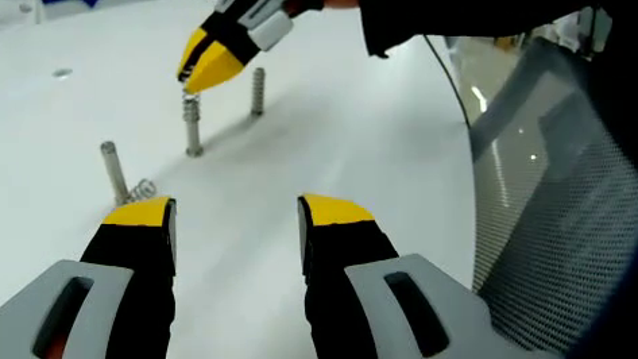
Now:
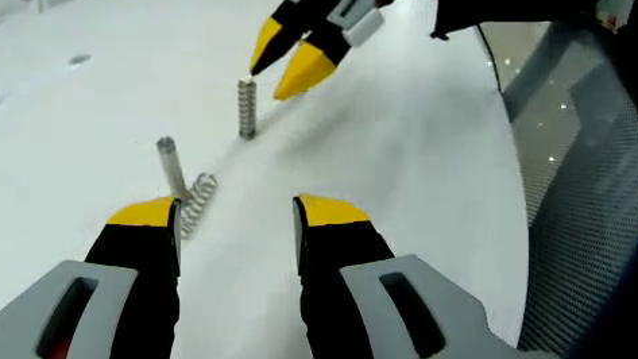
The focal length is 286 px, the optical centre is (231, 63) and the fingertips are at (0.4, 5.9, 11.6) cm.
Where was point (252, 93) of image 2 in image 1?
[195, 109]
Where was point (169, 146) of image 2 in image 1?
[109, 148]
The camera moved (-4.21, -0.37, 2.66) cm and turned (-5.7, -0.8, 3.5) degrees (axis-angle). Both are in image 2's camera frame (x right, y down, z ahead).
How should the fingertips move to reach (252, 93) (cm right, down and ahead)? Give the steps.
Match in image 1: (195, 109)
Lens distortion: small
With the camera's turn undone = (195, 109) rotated by (5.7, 0.8, -3.5) degrees = (201, 82)
Parallax in x = 201 - 252 = -51 px
Pixels from centre = 201 - 231 = -30 px
Depth = (focal length × move right - pixels from centre × move ahead) / parallax = (286 × (-4.21) - (-30) × 2.66) / (-51) = (-1204.06 - (-79.8)) / (-51) = -1124.26 / (-51) = 22.0 cm
Right of the camera = (x - centre x) × depth / focal length = (252 - 231) × 22.0 / 286 = 1.6 cm
Down from the camera = (y - centre y) × depth / focal length = (93 - 63) × 22.0 / 286 = 2.3 cm
From the fingertips = (right, down, depth) - fingertips = (1.6, 2.3, 22.0) - (0.4, 5.9, 11.6) = (1.2, -3.6, 10.4) cm
If I closed now, would that point be between the fingertips? no
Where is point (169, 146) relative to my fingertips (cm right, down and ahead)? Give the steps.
Match in image 1: (109, 148)
Lens distortion: too large to triangulate
Depth by eye ≈ 16.2 cm
Right of the camera ≈ -3.7 cm
Down from the camera ≈ 4.9 cm
From the fingertips = (right, down, depth) - fingertips = (-3.7, 4.9, 16.2) - (0.4, 5.9, 11.6) = (-4.1, -1.0, 4.6) cm
If I closed now, would that point be between the fingertips? no
